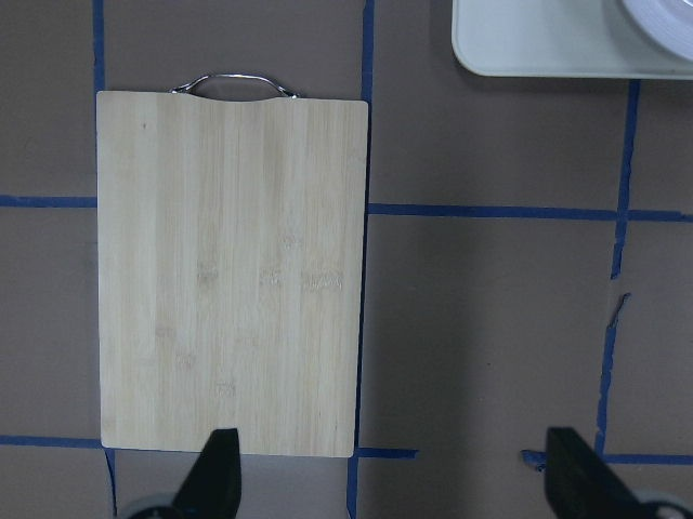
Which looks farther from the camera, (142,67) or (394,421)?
(394,421)

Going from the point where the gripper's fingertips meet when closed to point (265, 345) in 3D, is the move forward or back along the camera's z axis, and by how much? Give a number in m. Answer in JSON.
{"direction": "forward", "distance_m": 0.298}

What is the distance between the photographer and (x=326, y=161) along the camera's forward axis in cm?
43.9

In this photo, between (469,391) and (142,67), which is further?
(469,391)

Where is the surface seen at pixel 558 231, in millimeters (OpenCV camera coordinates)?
(189, -25, 458)

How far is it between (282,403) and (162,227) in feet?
0.638

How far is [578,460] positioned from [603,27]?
0.432m

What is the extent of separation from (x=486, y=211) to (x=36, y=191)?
0.410 metres

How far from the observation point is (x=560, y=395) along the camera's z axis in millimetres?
480

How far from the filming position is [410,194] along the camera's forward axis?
455mm

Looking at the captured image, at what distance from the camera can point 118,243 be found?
0.445 meters

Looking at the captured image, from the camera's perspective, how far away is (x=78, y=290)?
0.465m

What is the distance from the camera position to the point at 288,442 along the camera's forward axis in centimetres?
47.6

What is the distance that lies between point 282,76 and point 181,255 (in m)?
0.183

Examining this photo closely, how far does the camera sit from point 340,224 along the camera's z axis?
1.465ft

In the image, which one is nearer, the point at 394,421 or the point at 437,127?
the point at 437,127

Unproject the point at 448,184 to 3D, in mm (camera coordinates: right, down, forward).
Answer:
(88, -68, 454)

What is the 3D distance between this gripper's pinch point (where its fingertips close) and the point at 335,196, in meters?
0.306

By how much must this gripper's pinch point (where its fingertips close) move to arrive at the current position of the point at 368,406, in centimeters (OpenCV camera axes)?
(0.5, 8.3, 32.0)

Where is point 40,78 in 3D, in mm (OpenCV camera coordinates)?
(-275, -160, 441)

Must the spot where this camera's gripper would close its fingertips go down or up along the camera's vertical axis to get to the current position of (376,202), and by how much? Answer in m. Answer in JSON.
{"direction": "up", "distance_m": 0.110}

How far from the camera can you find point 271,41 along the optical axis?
1.442 ft

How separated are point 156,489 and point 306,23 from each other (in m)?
0.462

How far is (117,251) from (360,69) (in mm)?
269

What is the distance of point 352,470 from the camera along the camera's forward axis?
19.25 inches
